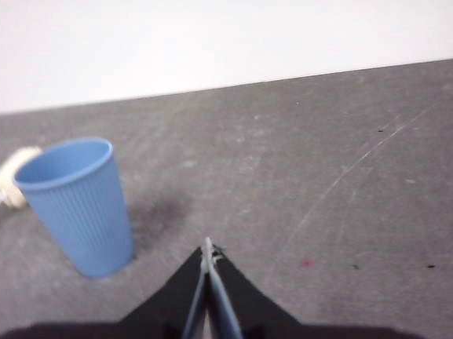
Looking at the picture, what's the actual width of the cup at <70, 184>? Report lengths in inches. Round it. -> 3 inches
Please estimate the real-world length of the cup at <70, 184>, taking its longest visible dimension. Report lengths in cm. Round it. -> 13 centimetres
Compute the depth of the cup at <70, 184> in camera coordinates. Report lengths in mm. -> 267 millimetres
